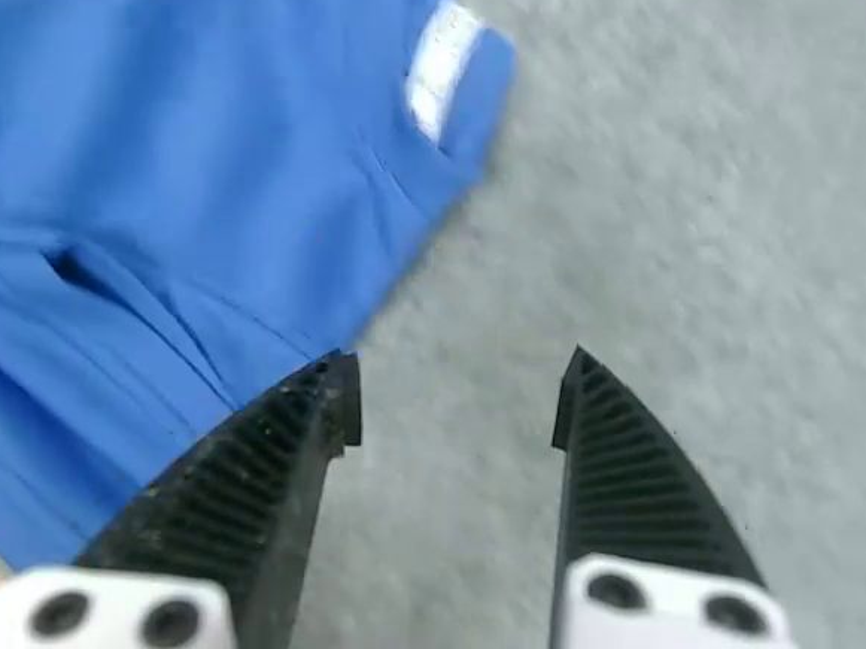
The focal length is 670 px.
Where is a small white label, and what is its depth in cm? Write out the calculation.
Pixel: (440, 67)
Edge pixels: (416, 123), (463, 6)
Apparent size = √((463 - 416)² + (123 - 6)²) = 126 px
True size ≈ 4.6 cm
Depth = focal length · true size / apparent size = 670 · 4.6 / 126 = 24.5 cm
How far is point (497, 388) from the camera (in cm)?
25.3
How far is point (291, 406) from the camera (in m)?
0.117
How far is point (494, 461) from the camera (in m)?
0.254
